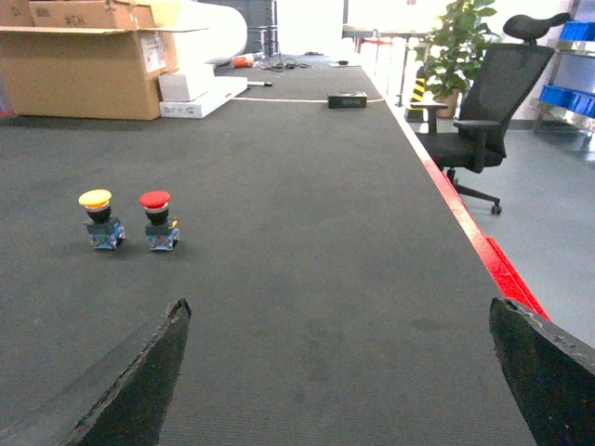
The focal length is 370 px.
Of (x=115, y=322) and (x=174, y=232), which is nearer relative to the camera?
(x=115, y=322)

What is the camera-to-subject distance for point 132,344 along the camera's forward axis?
7.9 cm

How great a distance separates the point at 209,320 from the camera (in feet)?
1.32

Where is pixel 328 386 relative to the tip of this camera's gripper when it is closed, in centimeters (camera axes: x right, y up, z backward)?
(1.3, -11.6, -23.3)

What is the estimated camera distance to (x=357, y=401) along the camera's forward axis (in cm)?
32.1

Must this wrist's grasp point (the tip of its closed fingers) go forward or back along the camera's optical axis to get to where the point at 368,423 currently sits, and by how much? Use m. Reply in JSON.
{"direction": "forward", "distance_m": 0.204}

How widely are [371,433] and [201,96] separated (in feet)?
3.83

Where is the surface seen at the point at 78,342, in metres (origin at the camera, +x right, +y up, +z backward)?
(-0.227, -0.111, -0.375)

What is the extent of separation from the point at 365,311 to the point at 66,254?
1.338 ft

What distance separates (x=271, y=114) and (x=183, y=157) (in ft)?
1.45

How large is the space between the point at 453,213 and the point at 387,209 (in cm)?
11.3

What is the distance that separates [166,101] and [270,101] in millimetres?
388

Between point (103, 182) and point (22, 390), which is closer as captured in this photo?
point (22, 390)

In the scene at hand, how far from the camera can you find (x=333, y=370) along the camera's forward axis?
0.35 metres

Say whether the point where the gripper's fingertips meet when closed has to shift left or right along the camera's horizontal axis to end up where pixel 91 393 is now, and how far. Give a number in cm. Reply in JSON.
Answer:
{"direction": "left", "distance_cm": 4.6}

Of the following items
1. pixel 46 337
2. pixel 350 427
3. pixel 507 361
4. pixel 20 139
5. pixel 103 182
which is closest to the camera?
pixel 507 361

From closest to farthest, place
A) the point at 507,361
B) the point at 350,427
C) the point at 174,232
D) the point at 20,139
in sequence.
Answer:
the point at 507,361 → the point at 350,427 → the point at 174,232 → the point at 20,139

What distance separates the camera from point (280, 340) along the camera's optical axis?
379mm

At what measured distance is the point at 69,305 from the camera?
0.42 m

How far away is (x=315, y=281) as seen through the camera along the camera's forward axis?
1.528 feet

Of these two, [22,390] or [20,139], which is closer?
[22,390]

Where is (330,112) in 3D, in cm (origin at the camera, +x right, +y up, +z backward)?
(8.9, 39.8, -124.4)

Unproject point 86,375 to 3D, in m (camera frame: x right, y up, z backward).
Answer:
(-0.041, -0.027, -0.071)

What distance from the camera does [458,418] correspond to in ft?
1.01

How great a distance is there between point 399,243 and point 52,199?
1.987 feet

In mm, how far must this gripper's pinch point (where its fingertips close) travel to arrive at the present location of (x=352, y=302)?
338

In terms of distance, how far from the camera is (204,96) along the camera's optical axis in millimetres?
1221
